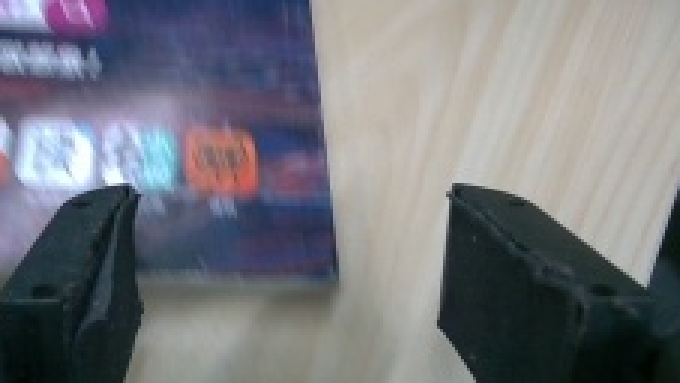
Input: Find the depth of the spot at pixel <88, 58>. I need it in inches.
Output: 6 inches
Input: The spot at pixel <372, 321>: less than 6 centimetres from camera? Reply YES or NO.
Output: NO
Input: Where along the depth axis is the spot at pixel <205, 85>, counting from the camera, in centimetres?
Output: 15 centimetres
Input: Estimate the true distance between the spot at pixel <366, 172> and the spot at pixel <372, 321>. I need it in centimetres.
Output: 4 centimetres
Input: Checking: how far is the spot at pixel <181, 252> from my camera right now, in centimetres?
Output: 13 centimetres
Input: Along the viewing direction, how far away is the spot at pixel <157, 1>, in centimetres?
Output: 15 centimetres
